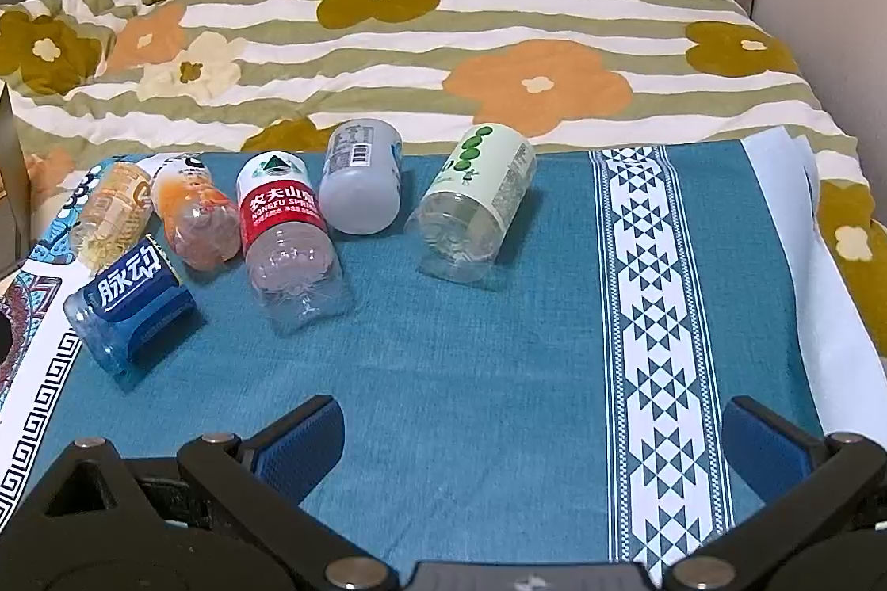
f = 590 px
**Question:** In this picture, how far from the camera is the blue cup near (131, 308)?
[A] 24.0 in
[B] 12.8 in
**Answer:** B

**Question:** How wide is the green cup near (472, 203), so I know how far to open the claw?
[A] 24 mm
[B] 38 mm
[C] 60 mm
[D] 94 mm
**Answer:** C

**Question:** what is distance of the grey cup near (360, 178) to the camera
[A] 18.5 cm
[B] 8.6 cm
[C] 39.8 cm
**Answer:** C

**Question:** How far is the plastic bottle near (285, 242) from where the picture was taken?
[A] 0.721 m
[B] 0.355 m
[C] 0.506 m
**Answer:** B

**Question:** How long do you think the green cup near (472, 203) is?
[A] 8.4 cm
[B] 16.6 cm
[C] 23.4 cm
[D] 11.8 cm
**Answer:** D

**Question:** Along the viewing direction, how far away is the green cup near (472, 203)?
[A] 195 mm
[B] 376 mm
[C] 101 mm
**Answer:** B

